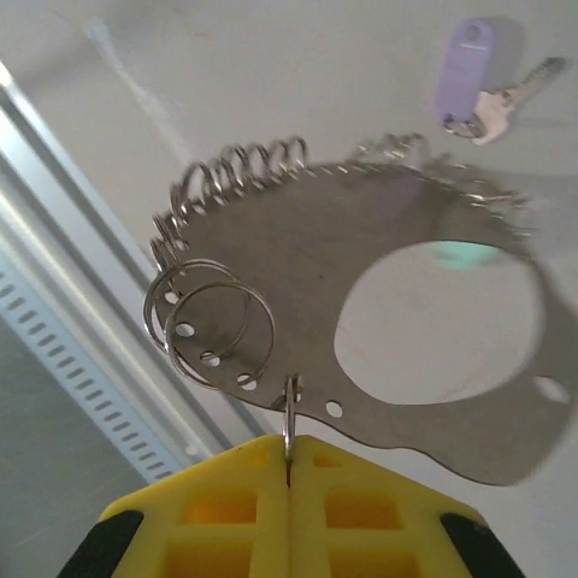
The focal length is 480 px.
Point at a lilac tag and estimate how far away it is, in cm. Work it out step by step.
Position in the image: (472, 42)
Edge pixels: (444, 67), (484, 77)
Size in the image = sqrt((484 - 444)^2 + (77 - 67)^2) = 41 px
True size: about 2.1 cm
Distance from the camera = focal length * true size / size in the image = 480 * 2.1 / 41 = 24.6 cm
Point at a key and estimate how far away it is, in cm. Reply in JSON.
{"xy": [494, 108], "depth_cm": 23.9}
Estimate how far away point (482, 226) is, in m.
0.262
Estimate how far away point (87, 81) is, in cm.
26.6
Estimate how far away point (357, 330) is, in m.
0.301
